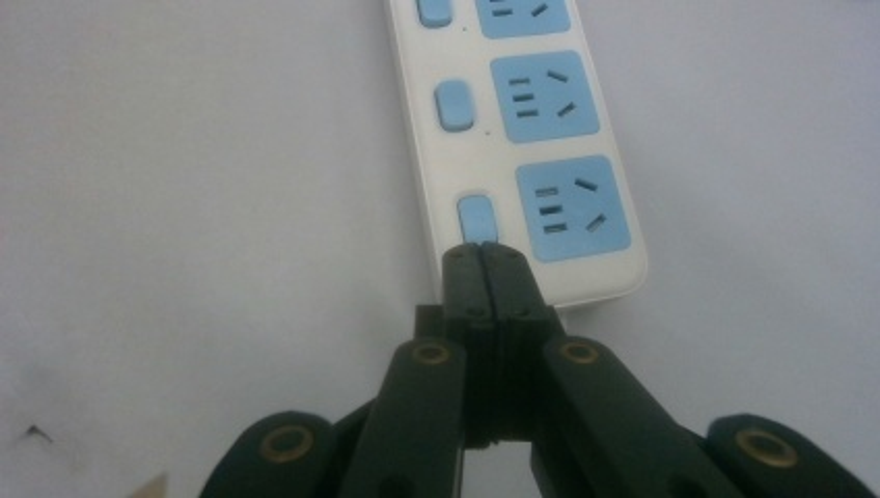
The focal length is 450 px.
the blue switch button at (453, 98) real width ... 1.1 cm.
